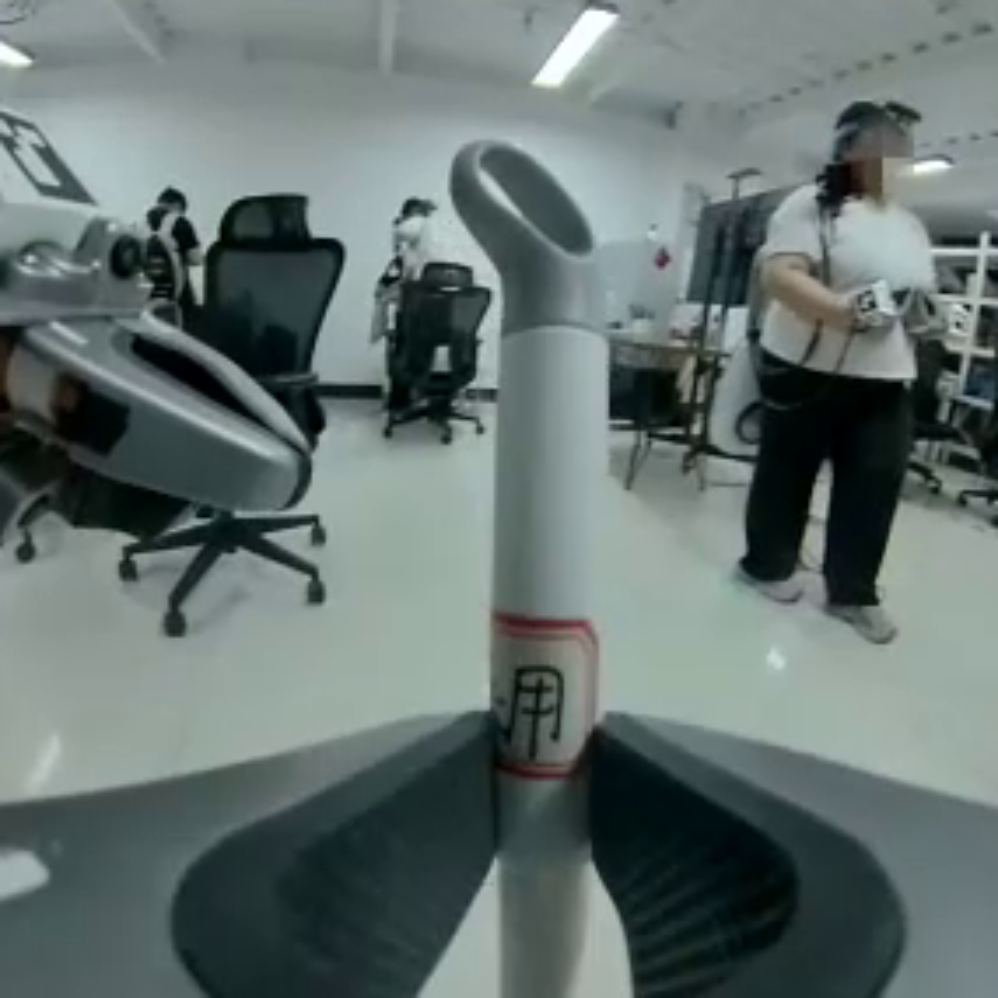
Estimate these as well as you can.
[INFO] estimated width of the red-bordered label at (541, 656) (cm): 2
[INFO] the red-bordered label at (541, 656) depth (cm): 10
